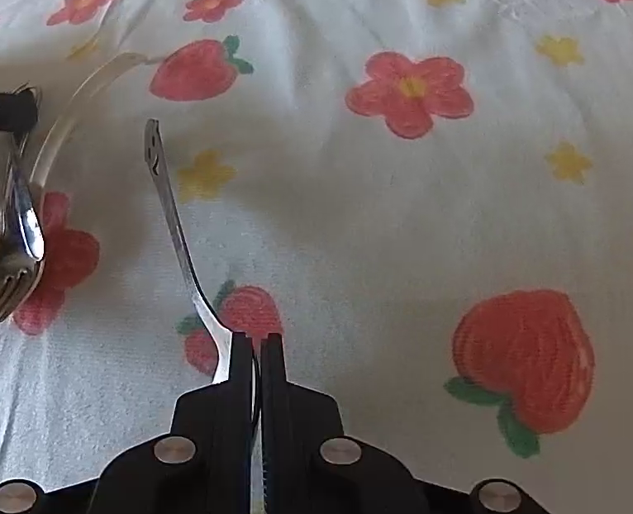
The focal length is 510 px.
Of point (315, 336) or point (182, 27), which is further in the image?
point (182, 27)

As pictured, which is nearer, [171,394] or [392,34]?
[171,394]

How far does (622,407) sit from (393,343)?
0.082m

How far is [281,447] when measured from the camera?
0.278 feet

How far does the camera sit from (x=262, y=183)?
199 millimetres

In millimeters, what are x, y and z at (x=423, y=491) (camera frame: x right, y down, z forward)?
(19, 39, 78)

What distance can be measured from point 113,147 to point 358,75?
0.389ft

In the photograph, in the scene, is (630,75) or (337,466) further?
(630,75)

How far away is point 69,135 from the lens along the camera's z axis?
0.229m

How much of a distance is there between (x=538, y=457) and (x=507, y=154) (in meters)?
0.115

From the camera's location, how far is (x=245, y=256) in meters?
0.183

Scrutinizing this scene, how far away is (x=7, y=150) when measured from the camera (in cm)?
23.1

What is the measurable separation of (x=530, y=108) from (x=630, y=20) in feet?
0.376

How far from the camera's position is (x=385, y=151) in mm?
199

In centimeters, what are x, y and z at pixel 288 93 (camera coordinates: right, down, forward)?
(-1.2, -7.4, 22.2)

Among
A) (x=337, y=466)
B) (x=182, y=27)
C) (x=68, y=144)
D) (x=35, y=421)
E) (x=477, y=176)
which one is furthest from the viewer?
(x=182, y=27)

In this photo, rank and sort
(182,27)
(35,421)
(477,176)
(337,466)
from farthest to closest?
(182,27) → (477,176) → (35,421) → (337,466)

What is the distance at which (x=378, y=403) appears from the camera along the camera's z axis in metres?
0.152

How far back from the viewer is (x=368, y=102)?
0.214m

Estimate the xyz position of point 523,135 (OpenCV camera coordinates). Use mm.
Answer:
(87, -48, 195)

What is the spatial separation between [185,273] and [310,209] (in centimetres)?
5.2

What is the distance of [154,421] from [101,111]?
16.1 centimetres

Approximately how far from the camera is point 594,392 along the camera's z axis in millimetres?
143
